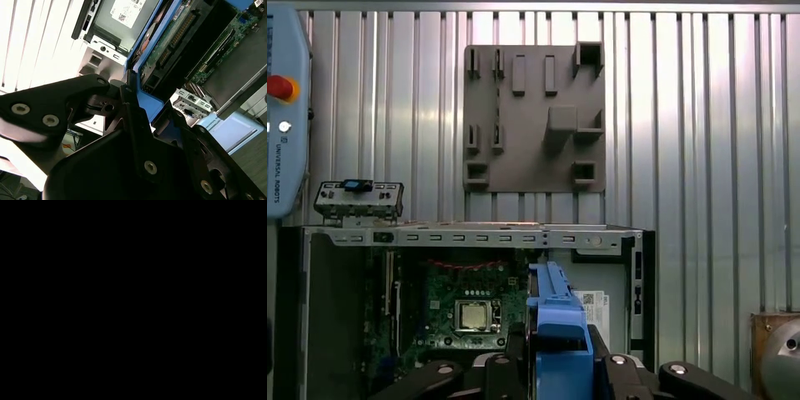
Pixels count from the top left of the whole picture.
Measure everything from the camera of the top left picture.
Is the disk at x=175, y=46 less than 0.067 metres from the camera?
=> No
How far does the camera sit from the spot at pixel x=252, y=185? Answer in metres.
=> The distance between the lens and the spot at pixel x=252, y=185 is 0.090 metres.
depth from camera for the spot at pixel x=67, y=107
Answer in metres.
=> The range from the camera to the spot at pixel x=67, y=107 is 0.086 metres.
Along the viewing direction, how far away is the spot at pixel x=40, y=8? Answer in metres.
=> Seen from the camera, the spot at pixel x=40, y=8 lies at a depth of 0.411 metres.
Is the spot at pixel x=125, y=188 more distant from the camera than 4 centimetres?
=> Yes
